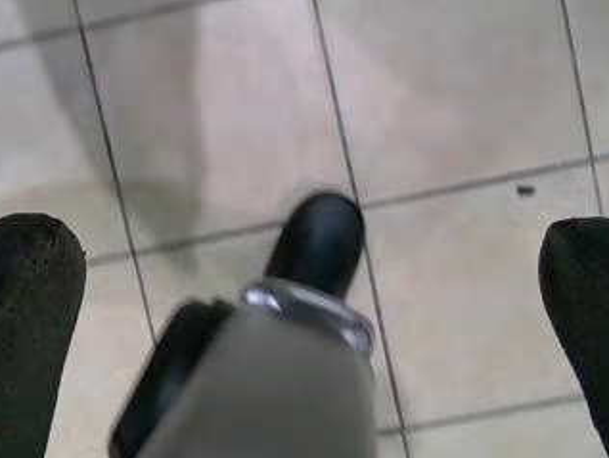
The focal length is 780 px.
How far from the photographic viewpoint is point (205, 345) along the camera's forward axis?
10.30 inches

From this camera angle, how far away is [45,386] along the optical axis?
0.089m

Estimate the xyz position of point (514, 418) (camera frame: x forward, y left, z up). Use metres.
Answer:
(0.675, -0.176, -0.160)

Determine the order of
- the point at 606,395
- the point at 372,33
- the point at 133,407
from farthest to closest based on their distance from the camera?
the point at 372,33, the point at 133,407, the point at 606,395

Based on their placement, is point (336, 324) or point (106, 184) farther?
point (106, 184)

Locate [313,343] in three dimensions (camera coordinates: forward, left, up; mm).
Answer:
(273, -3, -40)

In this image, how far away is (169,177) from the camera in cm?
65.4

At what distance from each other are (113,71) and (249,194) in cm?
15.4

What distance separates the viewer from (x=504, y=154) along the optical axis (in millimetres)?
645

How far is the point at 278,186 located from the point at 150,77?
0.463 ft

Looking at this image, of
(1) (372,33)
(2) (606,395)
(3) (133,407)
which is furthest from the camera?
(1) (372,33)

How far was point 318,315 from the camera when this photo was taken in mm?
295

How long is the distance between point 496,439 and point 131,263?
34.6cm

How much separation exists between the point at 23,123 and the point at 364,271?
1.033ft

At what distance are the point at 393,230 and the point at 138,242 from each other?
0.217 meters

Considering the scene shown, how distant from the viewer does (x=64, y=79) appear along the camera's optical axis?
0.639m

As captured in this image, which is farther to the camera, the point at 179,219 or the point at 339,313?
the point at 179,219

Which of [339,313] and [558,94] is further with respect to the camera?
[558,94]

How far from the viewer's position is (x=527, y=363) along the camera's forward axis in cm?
67.5

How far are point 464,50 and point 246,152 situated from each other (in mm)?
197

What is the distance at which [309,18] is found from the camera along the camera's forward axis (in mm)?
630

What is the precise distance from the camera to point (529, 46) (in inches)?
24.83

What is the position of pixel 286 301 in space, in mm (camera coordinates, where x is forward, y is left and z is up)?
(296, 7, -27)
